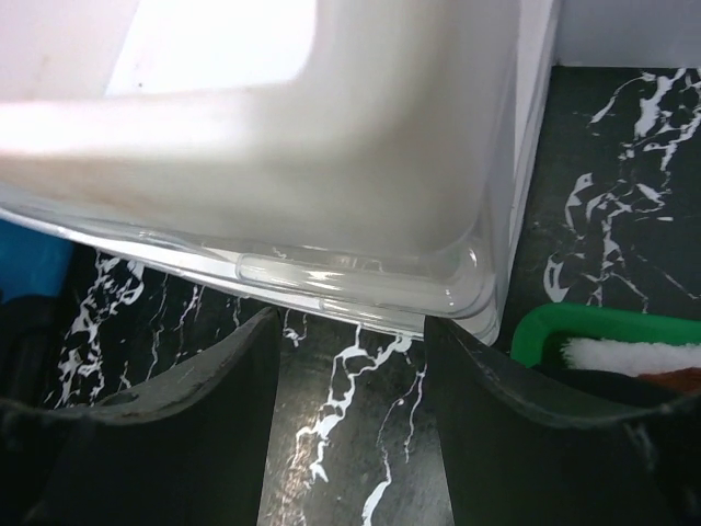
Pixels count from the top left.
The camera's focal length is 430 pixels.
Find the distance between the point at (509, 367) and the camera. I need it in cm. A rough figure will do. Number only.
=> 9
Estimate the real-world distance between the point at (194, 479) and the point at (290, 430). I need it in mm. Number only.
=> 202
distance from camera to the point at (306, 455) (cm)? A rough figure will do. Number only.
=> 26
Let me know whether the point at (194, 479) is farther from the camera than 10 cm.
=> No.
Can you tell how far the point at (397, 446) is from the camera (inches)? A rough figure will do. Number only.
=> 10
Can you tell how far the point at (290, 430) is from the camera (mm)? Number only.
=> 264
